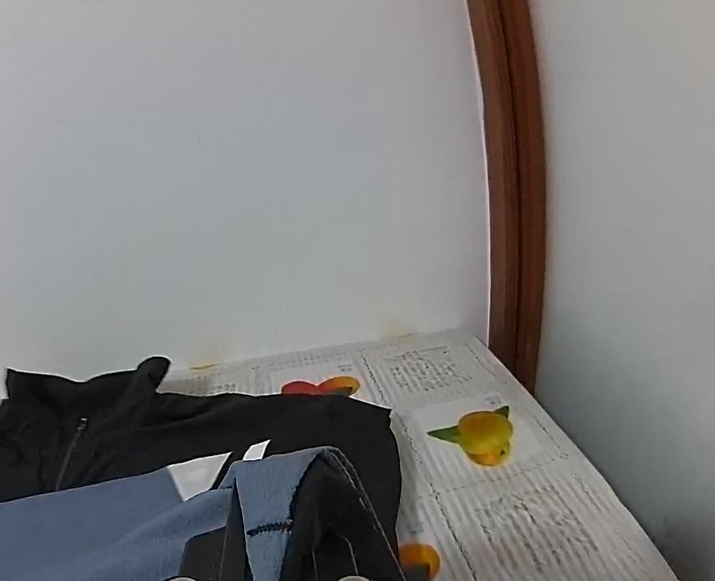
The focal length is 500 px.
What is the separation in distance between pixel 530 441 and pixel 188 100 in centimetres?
46.7

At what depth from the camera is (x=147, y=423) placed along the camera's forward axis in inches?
17.20

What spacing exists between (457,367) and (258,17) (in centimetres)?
42.8

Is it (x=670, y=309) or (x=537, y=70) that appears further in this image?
(x=537, y=70)

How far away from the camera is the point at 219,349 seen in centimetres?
57.3

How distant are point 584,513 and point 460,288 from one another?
1.134ft

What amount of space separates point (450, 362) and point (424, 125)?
0.266 m

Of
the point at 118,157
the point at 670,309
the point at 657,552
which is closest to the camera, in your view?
the point at 657,552

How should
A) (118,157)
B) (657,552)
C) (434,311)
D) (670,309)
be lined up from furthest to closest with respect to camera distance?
(434,311), (118,157), (670,309), (657,552)

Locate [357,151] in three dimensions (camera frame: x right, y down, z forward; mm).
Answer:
(4, -153, 537)

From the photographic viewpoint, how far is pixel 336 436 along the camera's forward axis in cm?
40.6

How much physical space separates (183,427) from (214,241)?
0.686 feet

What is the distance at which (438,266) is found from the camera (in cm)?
60.8

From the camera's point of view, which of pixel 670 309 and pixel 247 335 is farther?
pixel 247 335

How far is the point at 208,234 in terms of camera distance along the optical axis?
52.7 centimetres

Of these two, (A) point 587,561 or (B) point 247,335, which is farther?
(B) point 247,335

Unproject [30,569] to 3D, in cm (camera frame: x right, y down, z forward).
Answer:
(-22.4, 19.4, 25.4)

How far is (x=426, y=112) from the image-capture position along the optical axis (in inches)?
21.29

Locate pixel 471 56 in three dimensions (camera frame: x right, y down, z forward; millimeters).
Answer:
(141, -272, 528)

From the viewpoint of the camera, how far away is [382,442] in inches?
15.69

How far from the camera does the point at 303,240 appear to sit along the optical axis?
55.7 centimetres

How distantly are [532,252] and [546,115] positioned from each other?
0.160 m

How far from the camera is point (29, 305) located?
1.645 feet
